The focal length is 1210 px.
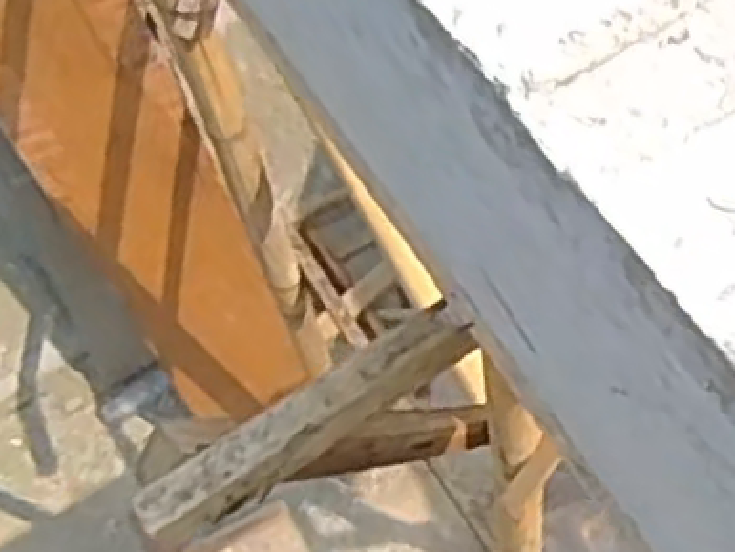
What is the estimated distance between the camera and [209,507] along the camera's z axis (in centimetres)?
93.7

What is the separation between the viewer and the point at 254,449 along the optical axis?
954 mm

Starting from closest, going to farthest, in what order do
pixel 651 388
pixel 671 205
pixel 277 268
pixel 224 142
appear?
pixel 671 205
pixel 651 388
pixel 224 142
pixel 277 268

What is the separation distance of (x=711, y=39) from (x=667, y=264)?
123 mm

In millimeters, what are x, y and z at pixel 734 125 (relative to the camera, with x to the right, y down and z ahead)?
(168, -69, 543)

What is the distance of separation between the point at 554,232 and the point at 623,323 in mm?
59

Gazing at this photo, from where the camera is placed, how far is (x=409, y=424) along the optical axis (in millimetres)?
1218

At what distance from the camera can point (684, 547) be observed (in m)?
0.724

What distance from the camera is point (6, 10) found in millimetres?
2782

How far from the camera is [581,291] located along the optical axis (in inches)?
24.46

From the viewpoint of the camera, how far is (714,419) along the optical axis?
0.546 meters

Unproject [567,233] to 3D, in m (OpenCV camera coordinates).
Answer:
(0.099, -0.021, 0.589)

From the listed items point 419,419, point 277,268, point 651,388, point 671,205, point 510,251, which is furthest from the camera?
point 277,268

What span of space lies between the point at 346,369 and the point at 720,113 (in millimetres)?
479

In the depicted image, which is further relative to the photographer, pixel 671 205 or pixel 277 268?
pixel 277 268

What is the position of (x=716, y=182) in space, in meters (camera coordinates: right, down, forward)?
(0.157, -0.042, 0.531)

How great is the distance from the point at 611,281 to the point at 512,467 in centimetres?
81.3

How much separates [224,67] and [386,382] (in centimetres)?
119.9

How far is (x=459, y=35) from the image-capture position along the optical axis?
0.575 metres

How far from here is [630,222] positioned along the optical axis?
0.524 metres

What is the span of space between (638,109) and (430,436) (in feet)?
2.422

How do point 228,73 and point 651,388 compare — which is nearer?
point 651,388

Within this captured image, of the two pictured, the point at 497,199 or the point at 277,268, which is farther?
the point at 277,268
